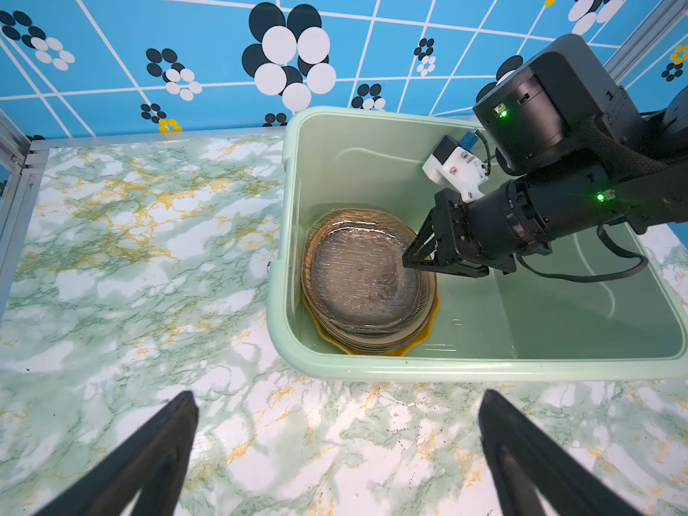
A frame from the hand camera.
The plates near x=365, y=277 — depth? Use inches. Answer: 15.7 inches.
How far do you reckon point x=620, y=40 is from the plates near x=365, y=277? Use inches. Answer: 31.2 inches.
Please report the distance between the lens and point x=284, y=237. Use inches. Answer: 9.2 inches.
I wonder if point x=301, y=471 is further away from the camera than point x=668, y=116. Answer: Yes.
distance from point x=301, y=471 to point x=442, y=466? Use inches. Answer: 6.5 inches.
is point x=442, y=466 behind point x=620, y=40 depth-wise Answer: No.
